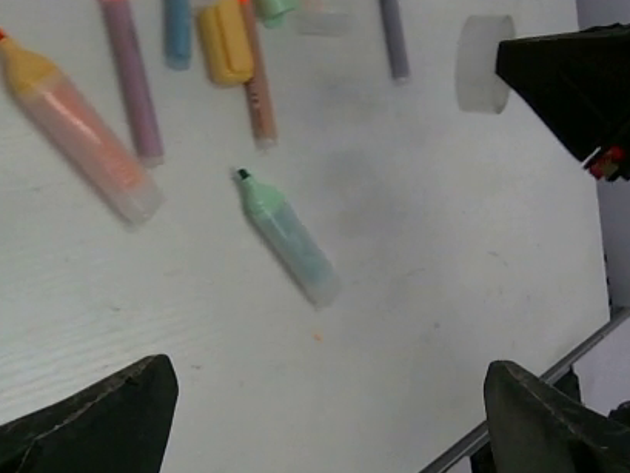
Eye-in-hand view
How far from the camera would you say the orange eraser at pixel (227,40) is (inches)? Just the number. 12.9
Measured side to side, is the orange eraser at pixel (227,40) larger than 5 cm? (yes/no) no
